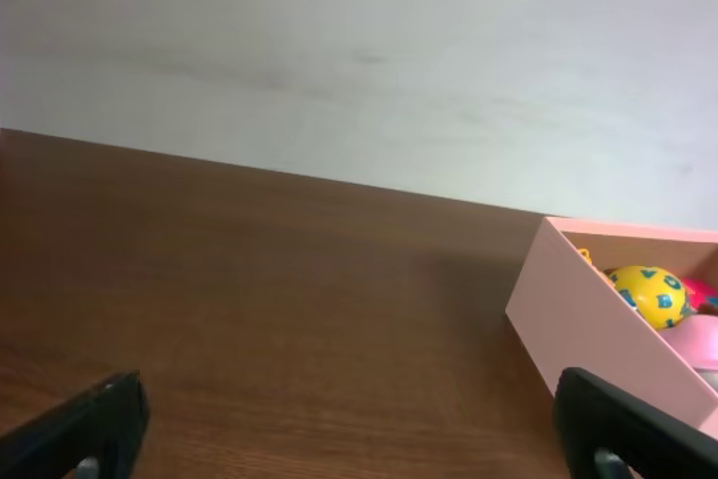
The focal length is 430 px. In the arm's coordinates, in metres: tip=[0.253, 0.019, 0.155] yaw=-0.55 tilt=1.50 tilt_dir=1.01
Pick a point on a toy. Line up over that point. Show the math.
Toy: pixel (652, 290)
Where the gripper would land: below the image
Gap right in the image ≈ 0.258 m
Gap up in the image ≈ 0.216 m
Image right, in the arm's axes = (cos(yaw), sin(yaw)) = (cos(-0.55), sin(-0.55)) = (0.853, -0.523)
Image up, in the arm's axes = (-sin(yaw), cos(yaw)) = (0.523, 0.853)
Move = gap right × image right + gap up × image up = 0.258 × (0.853, -0.523) + 0.216 × (0.523, 0.853) = (0.333, 0.049) m
Goal = tip + move = (0.253, 0.019) + (0.333, 0.049) = (0.586, 0.068) m
Distance to move = √(0.333² + 0.049²) = 0.337 m
Lined up before moving (within 0.02 m)? 0.337 ≥ 0.02, so no
